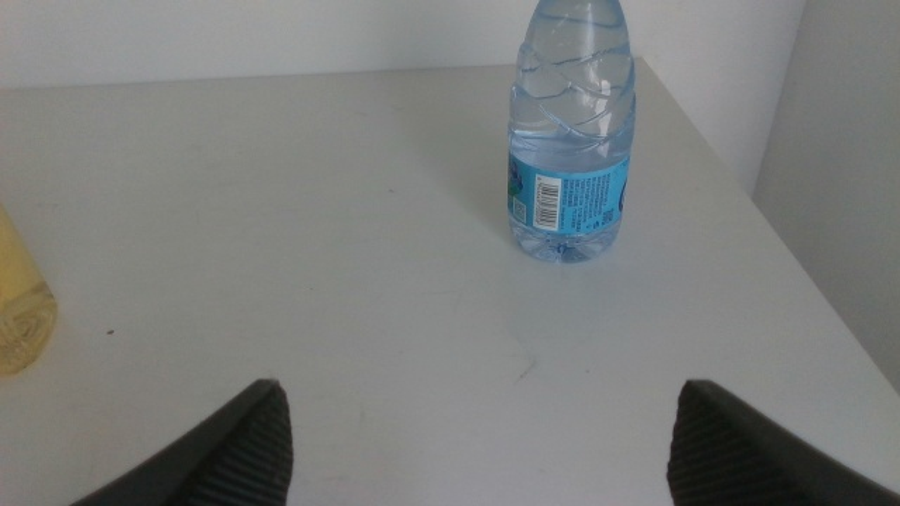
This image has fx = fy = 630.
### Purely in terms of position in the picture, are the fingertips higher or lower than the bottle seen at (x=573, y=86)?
lower

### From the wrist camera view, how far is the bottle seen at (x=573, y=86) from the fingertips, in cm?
22.5

